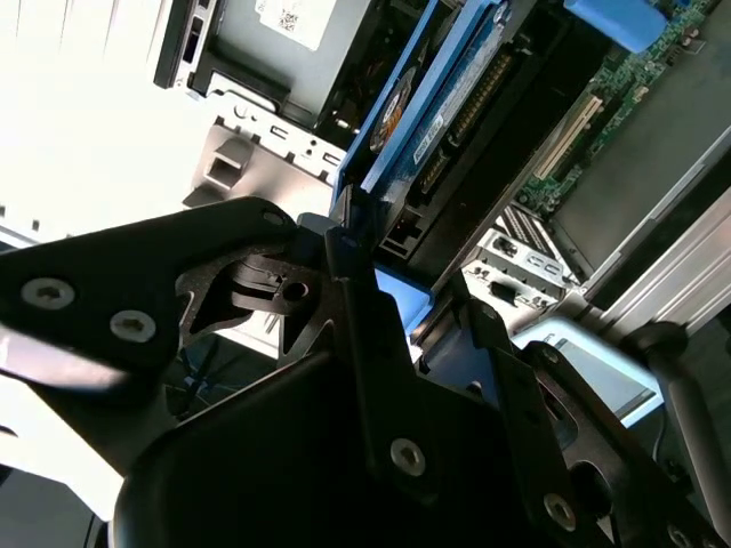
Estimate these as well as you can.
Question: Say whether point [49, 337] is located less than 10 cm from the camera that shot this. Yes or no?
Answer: Yes

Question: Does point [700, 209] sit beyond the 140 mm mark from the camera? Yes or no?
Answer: Yes

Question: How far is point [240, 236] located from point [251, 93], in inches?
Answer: 8.5 in

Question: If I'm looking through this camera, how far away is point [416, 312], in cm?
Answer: 13.7 cm

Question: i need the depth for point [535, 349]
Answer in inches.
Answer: 4.9 in

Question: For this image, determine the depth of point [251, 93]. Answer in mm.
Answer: 282 mm

